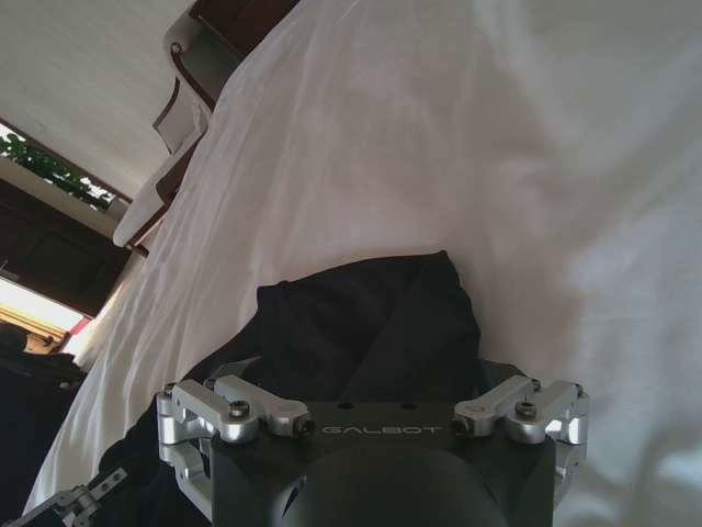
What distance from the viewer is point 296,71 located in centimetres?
71.1

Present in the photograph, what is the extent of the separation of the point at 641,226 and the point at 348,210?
0.690 ft

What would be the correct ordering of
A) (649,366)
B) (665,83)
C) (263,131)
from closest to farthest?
1. (649,366)
2. (665,83)
3. (263,131)

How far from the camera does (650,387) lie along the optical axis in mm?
149

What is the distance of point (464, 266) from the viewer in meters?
0.24

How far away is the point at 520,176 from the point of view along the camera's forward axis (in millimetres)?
236

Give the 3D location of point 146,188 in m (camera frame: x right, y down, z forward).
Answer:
(-1.709, -0.679, 3.648)

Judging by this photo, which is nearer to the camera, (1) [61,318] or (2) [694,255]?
(2) [694,255]

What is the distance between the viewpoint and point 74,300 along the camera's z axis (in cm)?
425.3

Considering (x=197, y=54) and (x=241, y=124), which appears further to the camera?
(x=197, y=54)

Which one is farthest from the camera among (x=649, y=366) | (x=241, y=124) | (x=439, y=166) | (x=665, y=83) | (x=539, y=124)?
(x=241, y=124)

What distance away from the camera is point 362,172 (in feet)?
1.18

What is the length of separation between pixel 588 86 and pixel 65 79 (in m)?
4.14

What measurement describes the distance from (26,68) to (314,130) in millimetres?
3968

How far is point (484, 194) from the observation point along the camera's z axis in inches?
9.85

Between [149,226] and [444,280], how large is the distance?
364.3 centimetres

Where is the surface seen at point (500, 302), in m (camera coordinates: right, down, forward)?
(0.076, 0.017, 0.212)

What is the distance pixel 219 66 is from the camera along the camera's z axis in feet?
9.06

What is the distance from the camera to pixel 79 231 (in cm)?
458.7

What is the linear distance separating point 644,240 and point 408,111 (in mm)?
232

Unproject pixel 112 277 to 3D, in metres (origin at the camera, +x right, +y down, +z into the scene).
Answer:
(-2.534, 0.103, 4.619)

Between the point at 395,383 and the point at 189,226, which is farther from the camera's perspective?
the point at 189,226

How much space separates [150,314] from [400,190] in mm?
447
